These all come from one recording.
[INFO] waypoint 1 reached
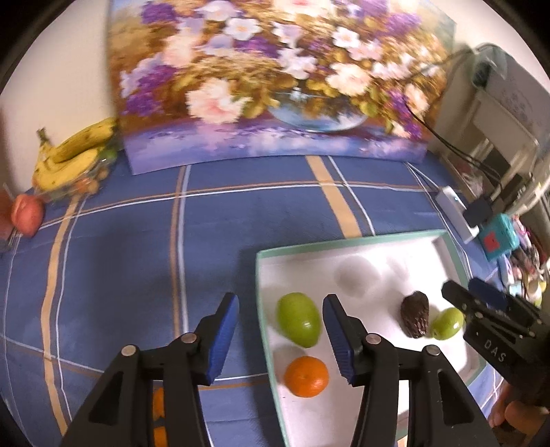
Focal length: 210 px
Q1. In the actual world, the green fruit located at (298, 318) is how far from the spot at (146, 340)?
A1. about 157 millimetres

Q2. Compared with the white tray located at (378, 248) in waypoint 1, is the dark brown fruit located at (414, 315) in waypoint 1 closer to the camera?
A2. yes

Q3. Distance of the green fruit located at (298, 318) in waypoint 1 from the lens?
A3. about 169 millimetres

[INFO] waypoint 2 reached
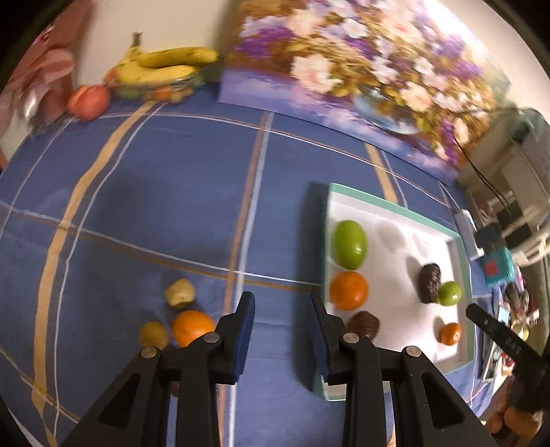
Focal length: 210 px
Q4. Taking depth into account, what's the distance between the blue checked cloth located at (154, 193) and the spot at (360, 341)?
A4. about 239 millimetres

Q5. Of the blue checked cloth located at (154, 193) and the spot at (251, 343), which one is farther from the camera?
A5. the blue checked cloth located at (154, 193)

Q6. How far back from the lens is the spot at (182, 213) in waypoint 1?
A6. about 247 millimetres

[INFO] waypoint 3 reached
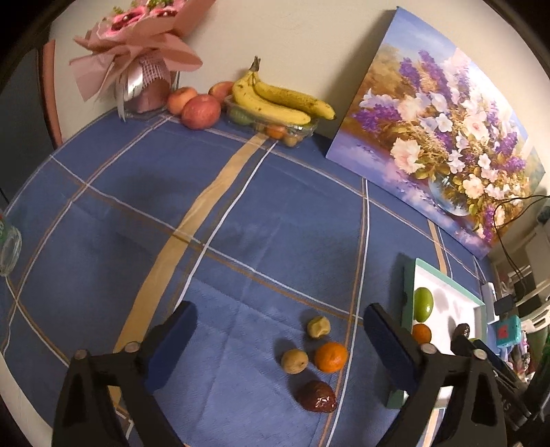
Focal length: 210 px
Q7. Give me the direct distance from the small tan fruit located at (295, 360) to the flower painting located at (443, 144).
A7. about 470 millimetres

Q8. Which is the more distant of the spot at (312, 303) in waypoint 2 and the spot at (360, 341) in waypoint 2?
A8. the spot at (312, 303) in waypoint 2

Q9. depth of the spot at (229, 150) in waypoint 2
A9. about 260 millimetres

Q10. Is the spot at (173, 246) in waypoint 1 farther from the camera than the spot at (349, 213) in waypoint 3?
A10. no

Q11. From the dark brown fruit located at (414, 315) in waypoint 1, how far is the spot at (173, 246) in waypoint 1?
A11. about 285 millimetres

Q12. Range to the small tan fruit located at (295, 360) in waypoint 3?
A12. about 176 millimetres

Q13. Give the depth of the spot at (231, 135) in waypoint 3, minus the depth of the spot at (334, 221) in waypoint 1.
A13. 98 millimetres

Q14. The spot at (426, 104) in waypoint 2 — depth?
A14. about 273 millimetres

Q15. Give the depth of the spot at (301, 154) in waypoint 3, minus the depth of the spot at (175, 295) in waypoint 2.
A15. 227 millimetres

